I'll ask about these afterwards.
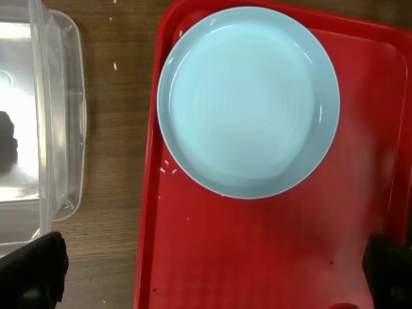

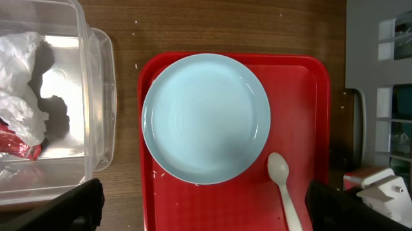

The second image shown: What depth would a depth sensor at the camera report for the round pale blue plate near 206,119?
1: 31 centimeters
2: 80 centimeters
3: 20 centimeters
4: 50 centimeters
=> 1
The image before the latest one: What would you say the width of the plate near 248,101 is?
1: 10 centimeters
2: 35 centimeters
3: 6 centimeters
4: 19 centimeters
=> 4
